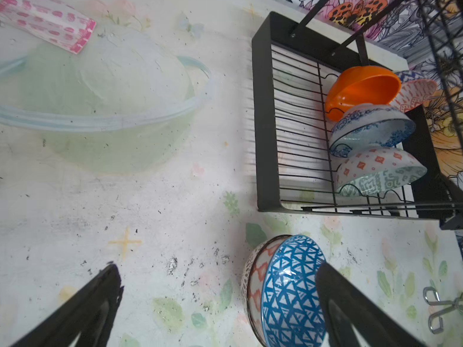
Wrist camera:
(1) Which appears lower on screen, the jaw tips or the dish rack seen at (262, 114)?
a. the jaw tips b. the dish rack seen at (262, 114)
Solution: a.
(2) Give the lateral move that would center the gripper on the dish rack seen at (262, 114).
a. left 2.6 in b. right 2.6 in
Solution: b.
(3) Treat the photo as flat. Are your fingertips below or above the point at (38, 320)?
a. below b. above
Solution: b.
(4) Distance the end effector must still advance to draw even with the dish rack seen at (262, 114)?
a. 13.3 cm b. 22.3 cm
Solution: b.
